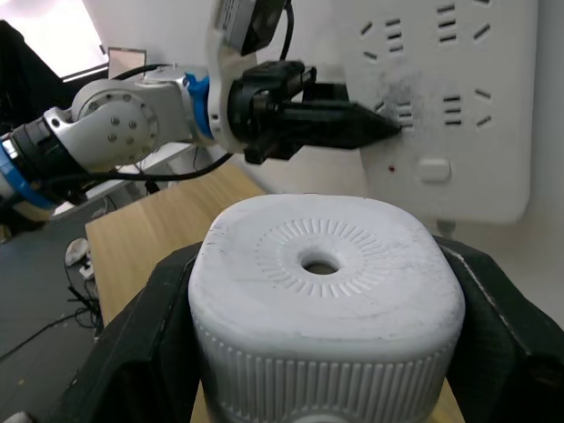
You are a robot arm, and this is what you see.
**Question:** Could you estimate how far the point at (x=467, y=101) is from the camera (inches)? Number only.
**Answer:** 7.0

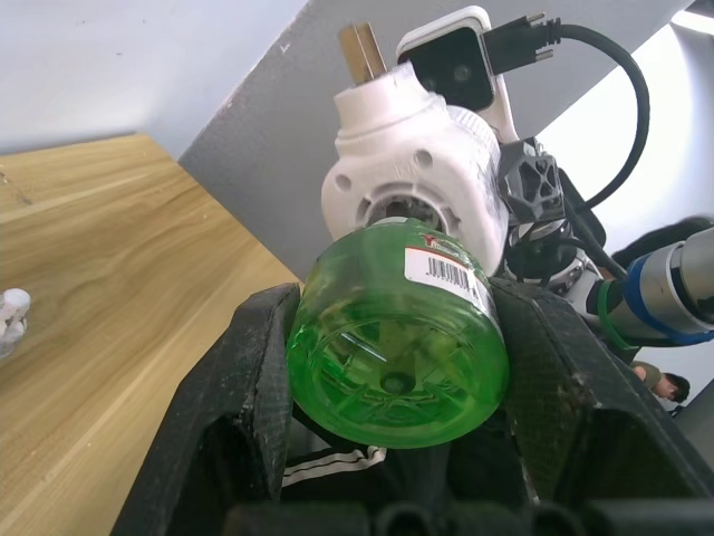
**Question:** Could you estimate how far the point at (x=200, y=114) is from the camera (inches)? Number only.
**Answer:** 24.9

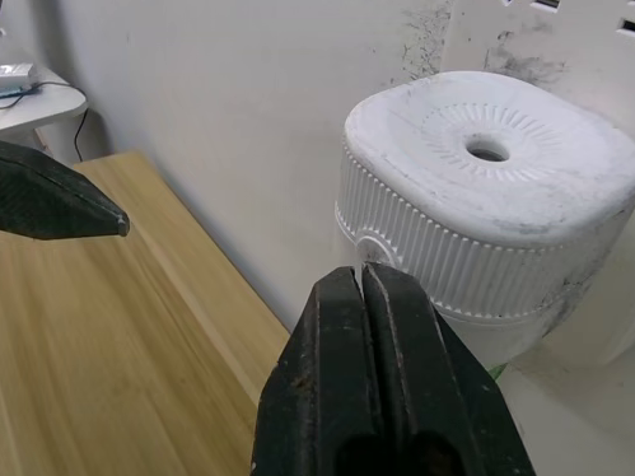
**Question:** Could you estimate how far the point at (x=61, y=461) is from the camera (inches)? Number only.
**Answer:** 11.9

